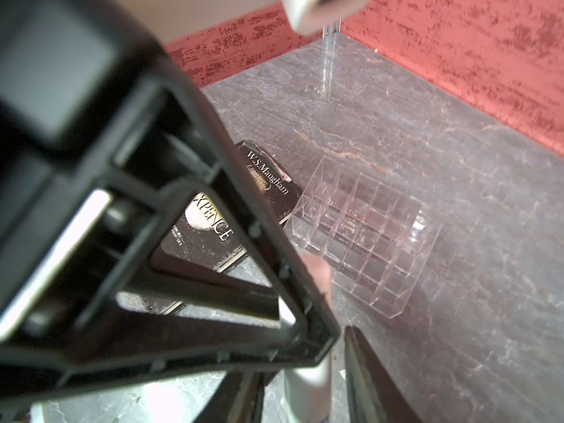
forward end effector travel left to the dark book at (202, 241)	17 centimeters
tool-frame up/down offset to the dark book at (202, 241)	7 centimeters down
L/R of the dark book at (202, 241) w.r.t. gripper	left
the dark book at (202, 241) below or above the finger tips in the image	above
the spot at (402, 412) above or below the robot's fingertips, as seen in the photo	below
